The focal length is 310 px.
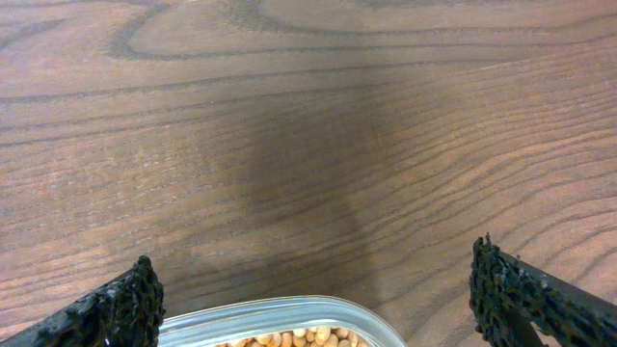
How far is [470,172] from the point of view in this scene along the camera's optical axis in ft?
0.724

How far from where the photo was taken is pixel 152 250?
0.194 metres

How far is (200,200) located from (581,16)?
0.345 m

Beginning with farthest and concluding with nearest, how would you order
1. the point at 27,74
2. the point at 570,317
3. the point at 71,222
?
the point at 27,74 → the point at 71,222 → the point at 570,317

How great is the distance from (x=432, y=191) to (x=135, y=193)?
0.650ft

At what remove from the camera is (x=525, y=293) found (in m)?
0.072

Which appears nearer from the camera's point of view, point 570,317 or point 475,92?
point 570,317

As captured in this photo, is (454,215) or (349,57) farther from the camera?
(349,57)

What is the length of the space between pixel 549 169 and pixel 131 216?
29.1 cm

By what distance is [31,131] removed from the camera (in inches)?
8.17

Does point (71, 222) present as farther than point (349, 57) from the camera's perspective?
No

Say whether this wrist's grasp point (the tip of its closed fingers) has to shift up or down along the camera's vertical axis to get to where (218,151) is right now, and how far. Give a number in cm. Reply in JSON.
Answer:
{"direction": "up", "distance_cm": 4.8}

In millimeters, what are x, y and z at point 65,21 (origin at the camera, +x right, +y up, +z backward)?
(-179, 112, -230)

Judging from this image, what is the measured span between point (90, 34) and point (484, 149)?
0.302m

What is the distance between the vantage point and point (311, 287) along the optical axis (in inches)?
7.64

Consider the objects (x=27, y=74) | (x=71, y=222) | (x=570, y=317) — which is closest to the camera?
(x=570, y=317)

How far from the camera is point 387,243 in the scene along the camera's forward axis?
20.4 centimetres

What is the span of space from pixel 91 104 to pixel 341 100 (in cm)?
17.6

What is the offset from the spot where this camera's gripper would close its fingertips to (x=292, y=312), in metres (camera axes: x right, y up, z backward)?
(-0.005, -0.023, -0.032)

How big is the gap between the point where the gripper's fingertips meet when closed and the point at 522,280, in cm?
5.7

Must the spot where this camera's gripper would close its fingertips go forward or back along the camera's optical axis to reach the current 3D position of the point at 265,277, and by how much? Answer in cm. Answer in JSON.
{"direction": "forward", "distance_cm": 9.9}

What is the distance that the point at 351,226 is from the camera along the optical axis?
0.205 m

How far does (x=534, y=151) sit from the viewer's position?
0.750ft

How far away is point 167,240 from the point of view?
196 millimetres

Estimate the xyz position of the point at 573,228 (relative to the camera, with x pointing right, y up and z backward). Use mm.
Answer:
(186, -40, -215)

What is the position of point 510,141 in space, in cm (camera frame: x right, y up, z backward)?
(15.1, 2.3, -22.9)

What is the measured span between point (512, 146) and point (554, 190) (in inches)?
1.64
